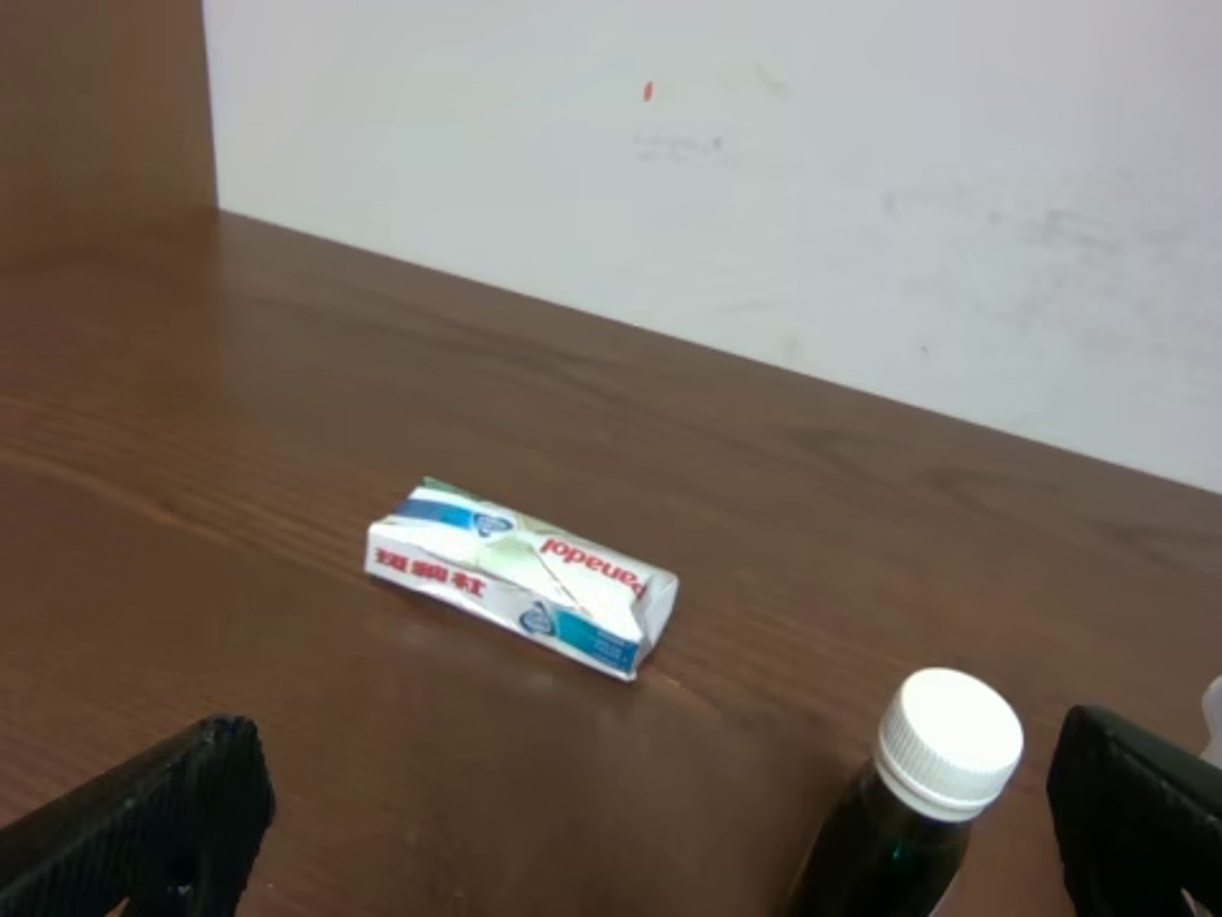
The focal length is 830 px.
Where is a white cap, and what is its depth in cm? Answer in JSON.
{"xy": [948, 734], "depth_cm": 18.3}
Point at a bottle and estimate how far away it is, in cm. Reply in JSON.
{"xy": [892, 841], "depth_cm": 19.1}
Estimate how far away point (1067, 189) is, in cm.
50.4
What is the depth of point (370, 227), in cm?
65.0
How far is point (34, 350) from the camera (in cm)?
46.1
